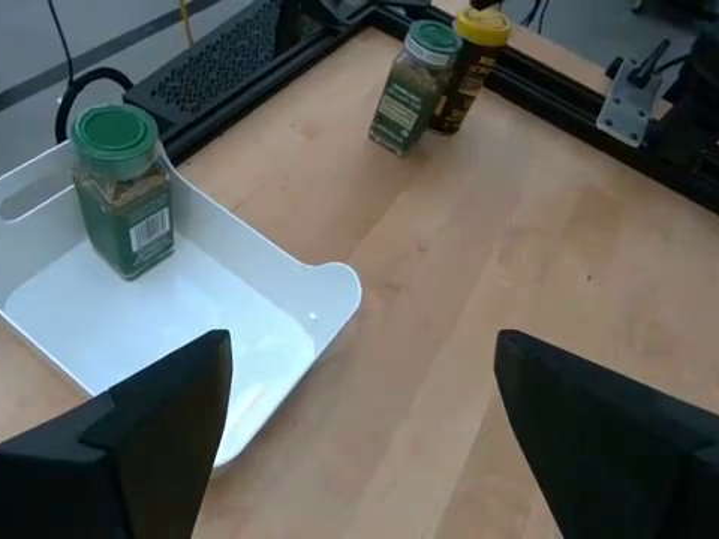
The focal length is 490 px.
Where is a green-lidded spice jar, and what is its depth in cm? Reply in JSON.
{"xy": [421, 72], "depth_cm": 38.9}
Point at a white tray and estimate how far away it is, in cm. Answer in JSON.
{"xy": [101, 322], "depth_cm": 30.6}
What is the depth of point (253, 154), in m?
0.420
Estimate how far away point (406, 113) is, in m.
0.421
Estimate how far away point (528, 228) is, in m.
0.439
